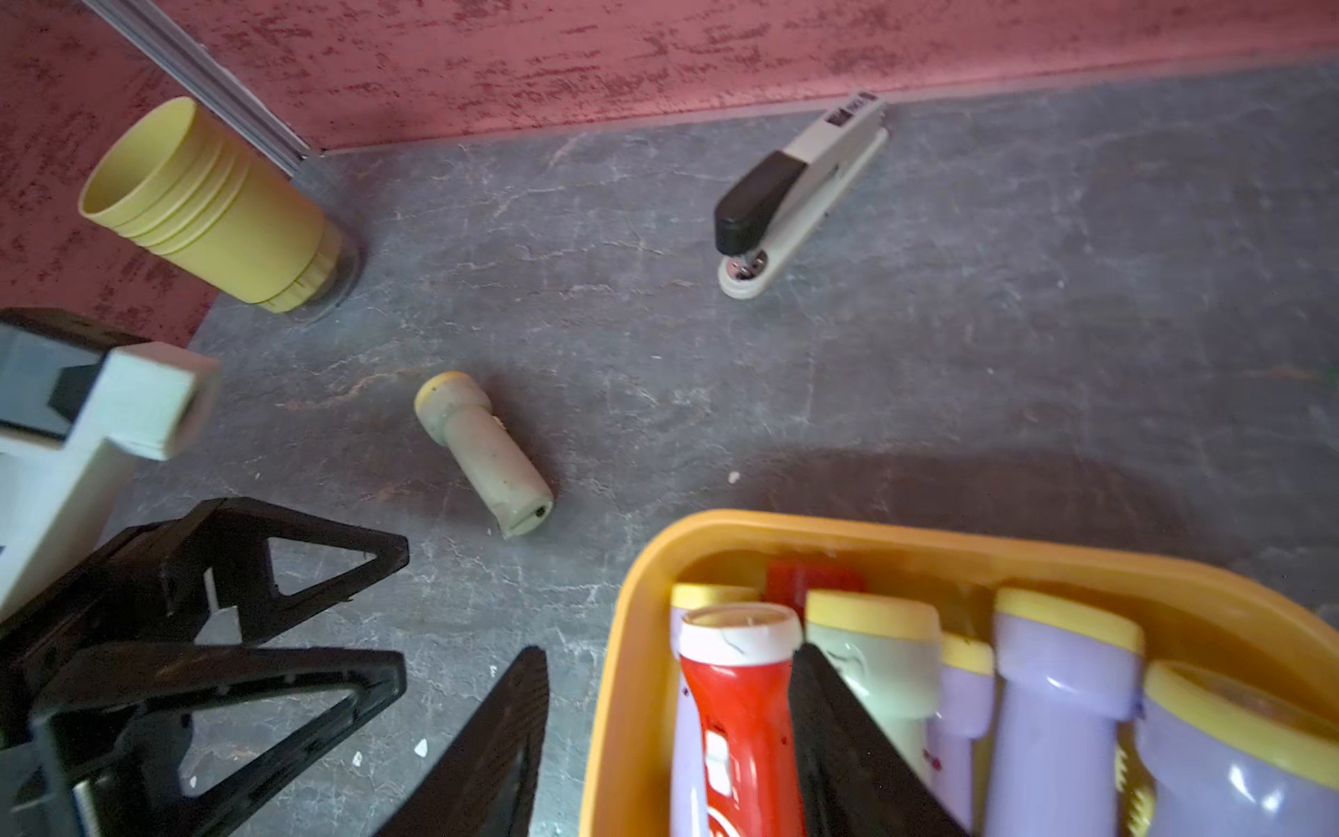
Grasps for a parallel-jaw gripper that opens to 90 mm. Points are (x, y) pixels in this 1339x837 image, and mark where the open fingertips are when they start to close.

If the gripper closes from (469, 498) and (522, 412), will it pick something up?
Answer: Yes

